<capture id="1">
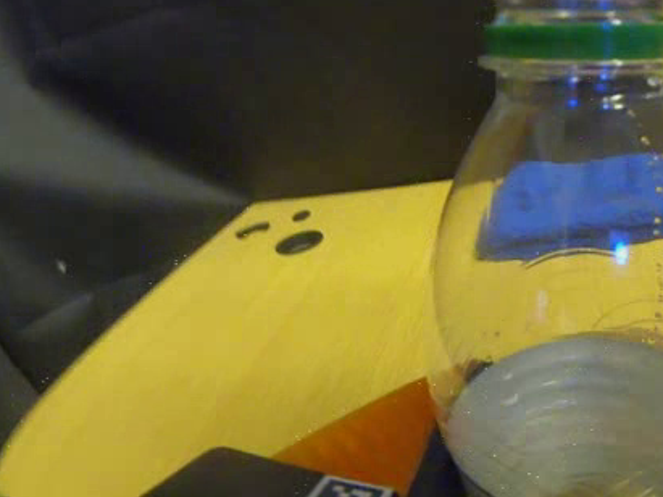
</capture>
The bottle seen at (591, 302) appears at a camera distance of 7 cm.
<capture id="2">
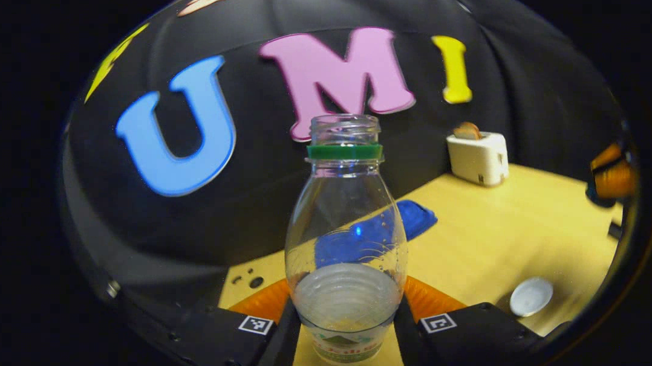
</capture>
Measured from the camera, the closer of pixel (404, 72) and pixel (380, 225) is pixel (380, 225).
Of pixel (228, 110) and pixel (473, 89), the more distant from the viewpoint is pixel (473, 89).
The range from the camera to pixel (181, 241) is 44 cm.
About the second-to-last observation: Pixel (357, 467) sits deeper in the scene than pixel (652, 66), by 4 cm.
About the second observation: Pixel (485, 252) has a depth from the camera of 28 cm.
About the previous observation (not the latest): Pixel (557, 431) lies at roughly 8 cm from the camera.
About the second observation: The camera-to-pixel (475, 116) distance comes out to 54 cm.
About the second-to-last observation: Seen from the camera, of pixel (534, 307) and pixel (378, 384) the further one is pixel (378, 384).
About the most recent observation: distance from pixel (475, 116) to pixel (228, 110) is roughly 81 cm
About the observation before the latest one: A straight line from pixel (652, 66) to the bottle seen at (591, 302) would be 4 cm long.
